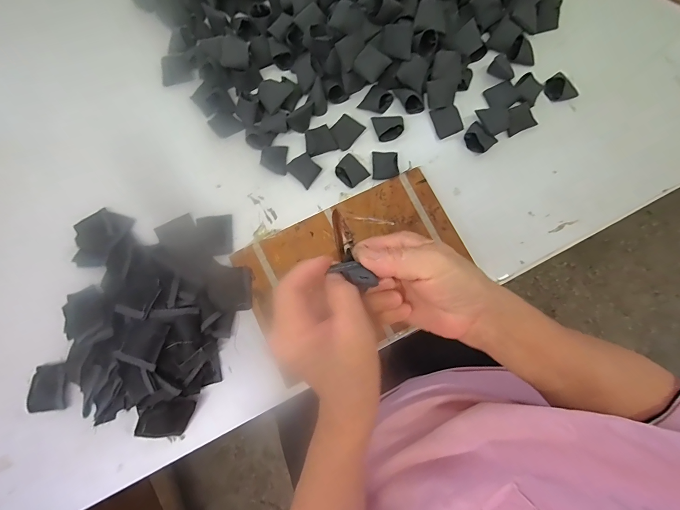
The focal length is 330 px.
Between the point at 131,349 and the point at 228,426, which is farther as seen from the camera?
the point at 228,426

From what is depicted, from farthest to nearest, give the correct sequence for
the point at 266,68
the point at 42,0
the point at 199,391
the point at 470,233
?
the point at 42,0
the point at 266,68
the point at 470,233
the point at 199,391

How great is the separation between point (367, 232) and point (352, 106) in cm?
18.8

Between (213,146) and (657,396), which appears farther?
(213,146)

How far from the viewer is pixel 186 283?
15.39 inches

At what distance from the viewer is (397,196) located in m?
0.44

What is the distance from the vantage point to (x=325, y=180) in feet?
1.48

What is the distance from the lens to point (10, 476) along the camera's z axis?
38.8 cm

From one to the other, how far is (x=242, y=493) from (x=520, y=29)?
1384mm

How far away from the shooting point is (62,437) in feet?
1.30

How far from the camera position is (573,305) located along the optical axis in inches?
45.20

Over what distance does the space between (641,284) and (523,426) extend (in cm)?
123.9

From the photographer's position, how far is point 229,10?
499 millimetres

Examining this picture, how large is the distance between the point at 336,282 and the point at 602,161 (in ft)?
1.48

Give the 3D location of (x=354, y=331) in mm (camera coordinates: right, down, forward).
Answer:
(9, 50, 218)

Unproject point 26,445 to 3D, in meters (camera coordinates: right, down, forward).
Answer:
(-0.377, 0.228, 0.395)

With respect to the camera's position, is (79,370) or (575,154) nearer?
(79,370)

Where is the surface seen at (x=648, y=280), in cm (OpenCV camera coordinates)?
(104.2, 8.5, 114.9)

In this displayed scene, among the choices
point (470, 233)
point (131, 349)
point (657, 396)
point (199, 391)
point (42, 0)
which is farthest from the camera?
point (42, 0)

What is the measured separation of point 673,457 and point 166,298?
429 mm

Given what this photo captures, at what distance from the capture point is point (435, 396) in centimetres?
35.9

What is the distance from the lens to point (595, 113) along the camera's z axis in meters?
0.47

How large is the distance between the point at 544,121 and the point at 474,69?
0.12 metres
